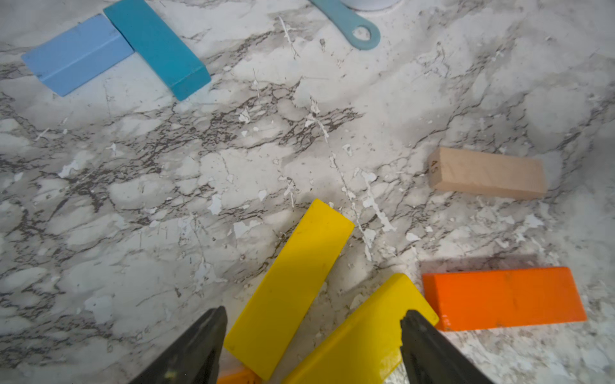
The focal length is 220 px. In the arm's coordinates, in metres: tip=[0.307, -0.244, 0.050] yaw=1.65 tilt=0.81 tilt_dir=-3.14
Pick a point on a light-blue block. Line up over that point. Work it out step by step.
Light-blue block: at (80, 53)
Going straight down, the gripper lands at: (307, 309)
Error right in the picture ≈ -0.162 m
Error up in the picture ≈ 0.156 m
Picture right, in the arm's axes = (cos(yaw), sin(yaw)) = (cos(1.65), sin(1.65)) = (-0.079, 0.997)
Picture up, in the arm's axes = (-sin(yaw), cos(yaw)) = (-0.997, -0.079)
Move = error right × picture right + error up × picture up = -0.162 × (-0.079, 0.997) + 0.156 × (-0.997, -0.079) = (-0.143, -0.174) m
New position = tip + move = (0.307, -0.244) + (-0.143, -0.174) = (0.164, -0.418) m
Length of the move = √((-0.143)² + (-0.174)²) = 0.225 m
Lined up before the move (within 0.02 m)? 0.225 ≥ 0.02, so no
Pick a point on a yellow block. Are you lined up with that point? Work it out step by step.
Yellow block: at (257, 340)
Going straight down, the gripper lands at: (307, 309)
Error right in the picture ≈ -0.026 m
Error up in the picture ≈ -0.014 m
Picture right, in the arm's axes = (cos(yaw), sin(yaw)) = (cos(1.65), sin(1.65)) = (-0.079, 0.997)
Picture up, in the arm's axes = (-sin(yaw), cos(yaw)) = (-0.997, -0.079)
Move = error right × picture right + error up × picture up = -0.026 × (-0.079, 0.997) + (-0.014) × (-0.997, -0.079) = (0.016, -0.025) m
New position = tip + move = (0.307, -0.244) + (0.016, -0.025) = (0.323, -0.269) m
Length of the move = √(0.016² + (-0.025)²) = 0.030 m
Lined up (within 0.02 m)? 0.030 ≥ 0.02, so no
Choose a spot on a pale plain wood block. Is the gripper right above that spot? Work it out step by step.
Pale plain wood block: at (462, 170)
Going straight down, the gripper lands at: (307, 309)
Error right in the picture ≈ 0.108 m
Error up in the picture ≈ 0.082 m
Picture right, in the arm's axes = (cos(yaw), sin(yaw)) = (cos(1.65), sin(1.65)) = (-0.079, 0.997)
Picture up, in the arm's axes = (-sin(yaw), cos(yaw)) = (-0.997, -0.079)
Move = error right × picture right + error up × picture up = 0.108 × (-0.079, 0.997) + 0.082 × (-0.997, -0.079) = (-0.090, 0.101) m
New position = tip + move = (0.307, -0.244) + (-0.090, 0.101) = (0.217, -0.143) m
Length of the move = √((-0.090)² + 0.101²) = 0.135 m
Lined up (within 0.02 m)? 0.135 ≥ 0.02, so no
